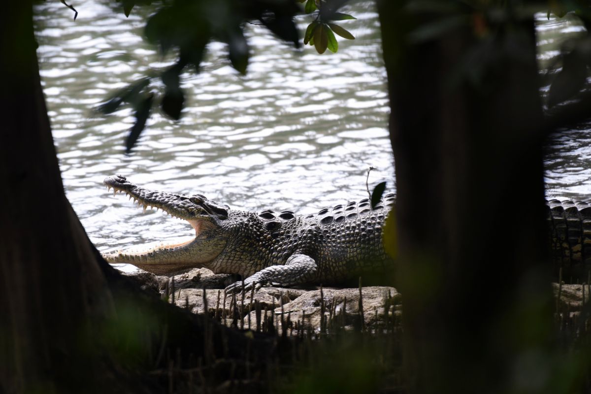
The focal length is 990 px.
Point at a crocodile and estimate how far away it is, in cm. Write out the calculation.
Position in the image: (264, 241)
Edges: (103, 255), (384, 250)
Size in pixels = sqrt((384 - 103)**2 + (255 - 250)**2) = 281 px
Real size ~ 99.0 cm
Depth = focal length * real size / size in pixels = 990 * 99.0 / 281 = 348.8 cm
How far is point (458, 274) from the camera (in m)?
1.675
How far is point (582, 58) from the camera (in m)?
1.563
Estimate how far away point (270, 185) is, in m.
4.351
